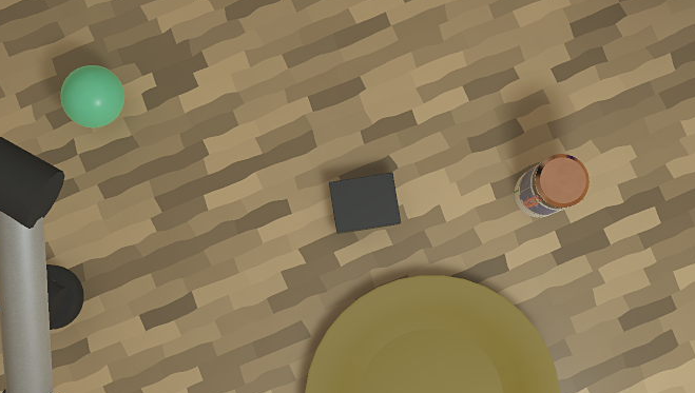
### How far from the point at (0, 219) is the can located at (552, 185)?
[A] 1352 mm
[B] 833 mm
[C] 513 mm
C

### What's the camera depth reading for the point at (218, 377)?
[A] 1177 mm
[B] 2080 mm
A

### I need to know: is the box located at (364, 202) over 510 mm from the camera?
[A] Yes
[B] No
A

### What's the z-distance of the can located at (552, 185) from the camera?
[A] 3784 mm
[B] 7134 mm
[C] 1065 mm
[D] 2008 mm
C

